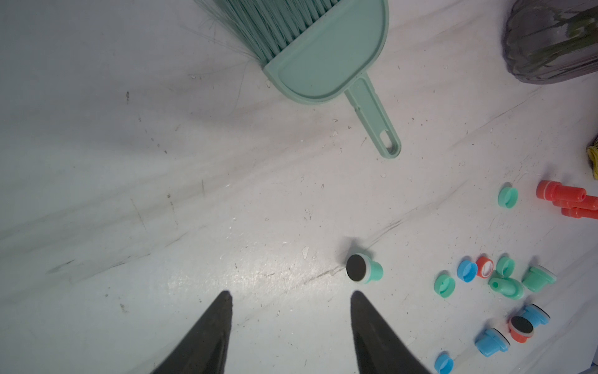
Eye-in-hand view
Which is more near to the fingers, the green brush or the red-rimmed cap at x=484, y=264?
(1) the green brush
(2) the red-rimmed cap
Answer: (1)
